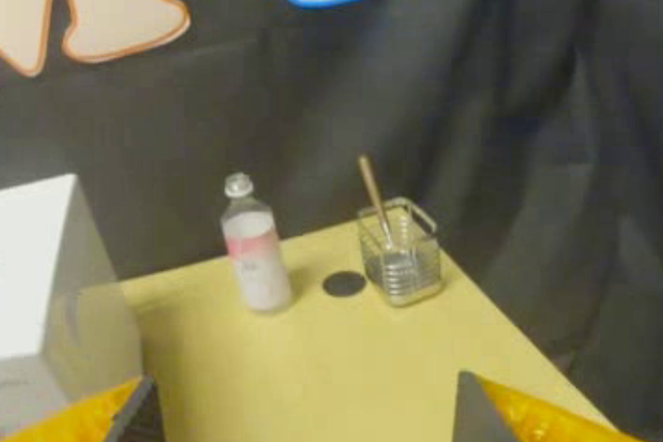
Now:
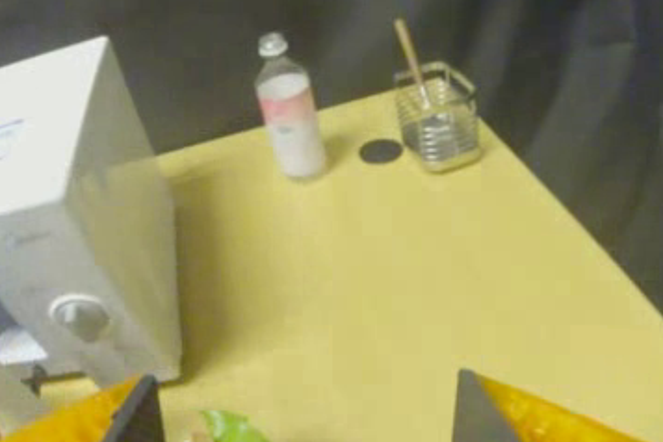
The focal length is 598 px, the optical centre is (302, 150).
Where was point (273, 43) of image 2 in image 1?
[239, 184]
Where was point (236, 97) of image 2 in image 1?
[202, 233]
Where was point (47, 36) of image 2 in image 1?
[15, 167]
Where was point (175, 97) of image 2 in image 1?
[140, 223]
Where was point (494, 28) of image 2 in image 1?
[455, 159]
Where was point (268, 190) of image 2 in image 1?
[232, 321]
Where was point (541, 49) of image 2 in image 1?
[500, 169]
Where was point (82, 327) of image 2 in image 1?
out of view
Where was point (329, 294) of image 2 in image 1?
[296, 427]
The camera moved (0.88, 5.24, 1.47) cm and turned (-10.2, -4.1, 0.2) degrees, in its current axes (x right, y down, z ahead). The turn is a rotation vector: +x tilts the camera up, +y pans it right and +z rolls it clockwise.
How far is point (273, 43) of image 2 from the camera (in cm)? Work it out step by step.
Same point in image 1: (239, 184)
Lens distortion: too large to triangulate
Depth by eye ≈ 65.1 cm
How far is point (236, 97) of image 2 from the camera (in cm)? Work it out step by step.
Same point in image 1: (202, 233)
Lens distortion: too large to triangulate
Depth by eye ≈ 81.2 cm
